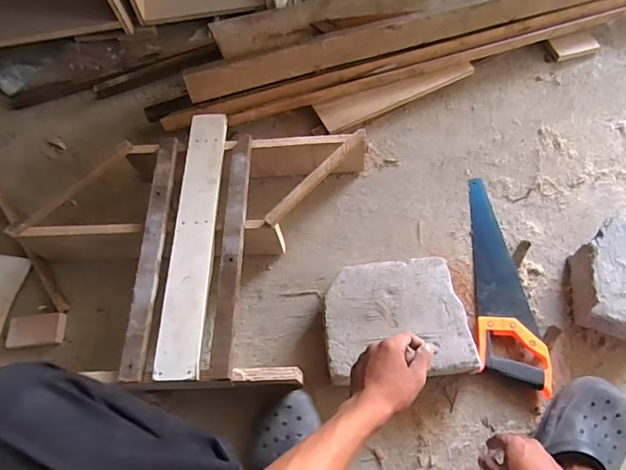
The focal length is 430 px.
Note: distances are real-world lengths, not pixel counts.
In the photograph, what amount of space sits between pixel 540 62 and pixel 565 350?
696 mm

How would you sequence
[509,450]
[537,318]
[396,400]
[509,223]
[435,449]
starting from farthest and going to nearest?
[509,223]
[537,318]
[435,449]
[509,450]
[396,400]

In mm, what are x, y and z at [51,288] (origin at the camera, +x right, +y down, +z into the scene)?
(-514, 106, 872)

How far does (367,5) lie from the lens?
1.04 meters

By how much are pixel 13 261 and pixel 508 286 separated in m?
0.97

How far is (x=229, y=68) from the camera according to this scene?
90.2 cm

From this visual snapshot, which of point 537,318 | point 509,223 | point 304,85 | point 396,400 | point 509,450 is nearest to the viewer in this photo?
point 396,400

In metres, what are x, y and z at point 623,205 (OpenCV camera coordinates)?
(0.646, -0.061, 0.861)

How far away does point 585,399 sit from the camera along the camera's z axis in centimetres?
64.1

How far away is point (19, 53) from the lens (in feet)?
3.87

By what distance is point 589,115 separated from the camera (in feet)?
3.15

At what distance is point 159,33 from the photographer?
47.59 inches

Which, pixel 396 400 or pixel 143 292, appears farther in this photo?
pixel 143 292

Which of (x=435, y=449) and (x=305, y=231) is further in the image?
(x=305, y=231)

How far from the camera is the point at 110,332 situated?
0.83 metres

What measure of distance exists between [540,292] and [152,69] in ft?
3.41

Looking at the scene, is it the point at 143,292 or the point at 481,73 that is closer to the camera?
the point at 143,292

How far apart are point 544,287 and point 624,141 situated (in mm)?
414

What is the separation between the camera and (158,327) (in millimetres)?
702

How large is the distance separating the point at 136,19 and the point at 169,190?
0.60 m

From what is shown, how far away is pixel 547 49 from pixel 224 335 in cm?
100.2

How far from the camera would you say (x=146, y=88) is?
109.9 centimetres

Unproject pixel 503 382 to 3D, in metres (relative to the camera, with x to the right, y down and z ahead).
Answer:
(0.332, 0.256, 0.726)
